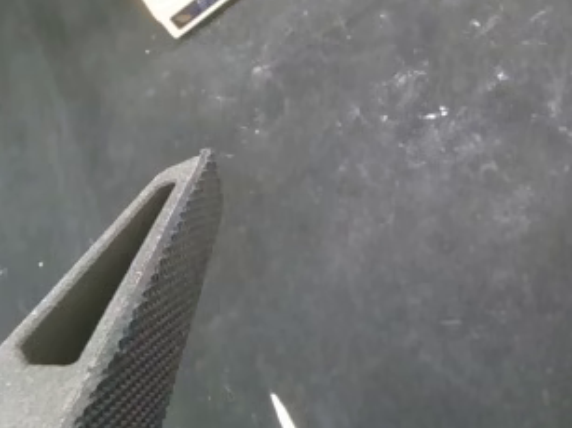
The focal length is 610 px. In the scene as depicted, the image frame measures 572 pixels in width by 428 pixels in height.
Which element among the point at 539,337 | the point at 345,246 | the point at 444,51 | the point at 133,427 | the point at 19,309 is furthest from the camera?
the point at 19,309

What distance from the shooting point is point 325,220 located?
0.281 metres

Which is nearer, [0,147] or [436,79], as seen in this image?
[436,79]

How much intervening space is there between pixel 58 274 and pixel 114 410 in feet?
0.855

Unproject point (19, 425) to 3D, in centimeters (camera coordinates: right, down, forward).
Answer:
(-3.4, 2.7, 8.5)

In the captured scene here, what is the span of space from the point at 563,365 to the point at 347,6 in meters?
0.219

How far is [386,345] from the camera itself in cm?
24.5

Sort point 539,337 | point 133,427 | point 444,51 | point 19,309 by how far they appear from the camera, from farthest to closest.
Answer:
point 19,309, point 444,51, point 539,337, point 133,427

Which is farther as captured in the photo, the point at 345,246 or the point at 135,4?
the point at 135,4

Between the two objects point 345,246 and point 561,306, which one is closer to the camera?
point 561,306

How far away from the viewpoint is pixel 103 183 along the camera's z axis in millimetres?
351

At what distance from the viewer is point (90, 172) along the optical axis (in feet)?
1.175

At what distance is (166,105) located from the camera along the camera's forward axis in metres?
0.355

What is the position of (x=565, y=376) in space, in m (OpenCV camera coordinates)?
(0.104, 0.061, 0.211)

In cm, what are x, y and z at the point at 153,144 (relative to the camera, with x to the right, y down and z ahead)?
(-6.9, -3.8, 34.6)

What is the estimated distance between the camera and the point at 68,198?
1.171 feet

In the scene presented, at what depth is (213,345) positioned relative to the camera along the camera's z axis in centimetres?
27.9

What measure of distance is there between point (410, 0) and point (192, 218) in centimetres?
23.4

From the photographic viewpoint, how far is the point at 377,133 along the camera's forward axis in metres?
0.289

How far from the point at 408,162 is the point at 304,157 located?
5.4 cm

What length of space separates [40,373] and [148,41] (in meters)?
0.321

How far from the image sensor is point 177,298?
120 mm

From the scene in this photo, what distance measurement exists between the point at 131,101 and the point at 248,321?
0.530 feet
